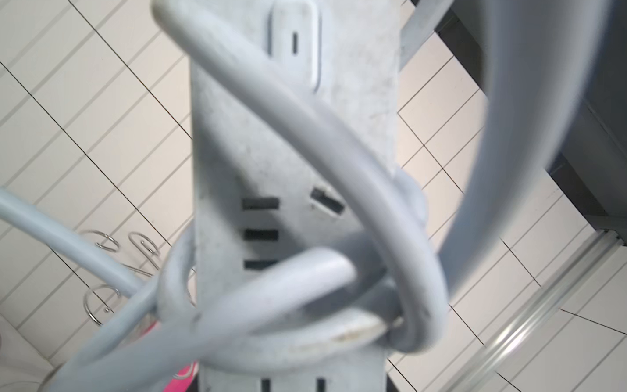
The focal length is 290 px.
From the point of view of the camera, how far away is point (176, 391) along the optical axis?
0.405 meters

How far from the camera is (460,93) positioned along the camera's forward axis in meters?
0.591

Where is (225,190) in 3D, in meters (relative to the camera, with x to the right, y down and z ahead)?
(-0.021, -0.001, 0.067)

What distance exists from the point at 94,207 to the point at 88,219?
0.074 ft

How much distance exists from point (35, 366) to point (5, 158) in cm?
34.4

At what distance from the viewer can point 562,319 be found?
21.73 inches

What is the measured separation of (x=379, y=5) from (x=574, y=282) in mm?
714

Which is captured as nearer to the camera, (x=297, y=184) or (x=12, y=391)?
(x=297, y=184)

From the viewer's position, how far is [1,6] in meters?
0.477

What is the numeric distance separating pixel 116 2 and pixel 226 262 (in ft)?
2.090

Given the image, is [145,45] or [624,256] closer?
[145,45]

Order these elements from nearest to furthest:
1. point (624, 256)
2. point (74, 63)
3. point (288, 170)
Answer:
point (288, 170) < point (74, 63) < point (624, 256)

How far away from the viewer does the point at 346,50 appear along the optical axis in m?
0.067

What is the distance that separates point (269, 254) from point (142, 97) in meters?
0.566

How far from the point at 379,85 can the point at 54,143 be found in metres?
0.648

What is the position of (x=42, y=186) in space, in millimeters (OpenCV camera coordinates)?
(-491, -16, 495)

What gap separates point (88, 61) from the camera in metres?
0.500

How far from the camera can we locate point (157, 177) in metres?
0.522

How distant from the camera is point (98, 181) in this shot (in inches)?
20.02

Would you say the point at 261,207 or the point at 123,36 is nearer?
the point at 261,207

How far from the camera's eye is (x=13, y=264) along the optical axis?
1.597 ft

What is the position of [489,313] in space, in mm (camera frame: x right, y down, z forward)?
(341, 215, 596)

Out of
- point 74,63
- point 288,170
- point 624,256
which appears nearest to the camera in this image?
point 288,170
